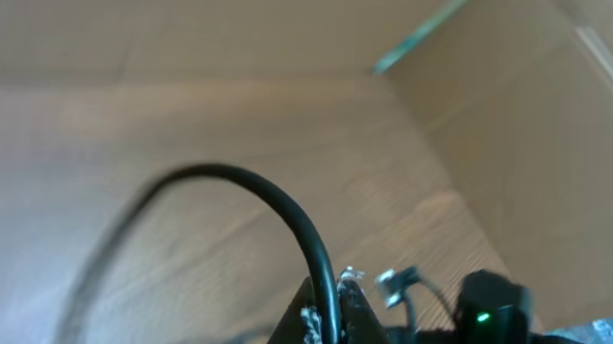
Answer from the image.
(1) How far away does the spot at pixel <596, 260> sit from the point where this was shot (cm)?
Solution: approximately 84.9 cm
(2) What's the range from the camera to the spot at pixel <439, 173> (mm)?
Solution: approximately 1008 mm
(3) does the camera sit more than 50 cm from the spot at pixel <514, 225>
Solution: yep
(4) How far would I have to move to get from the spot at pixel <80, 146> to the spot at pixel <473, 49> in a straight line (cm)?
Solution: approximately 87.0 cm
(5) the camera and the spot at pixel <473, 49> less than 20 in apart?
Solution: nope
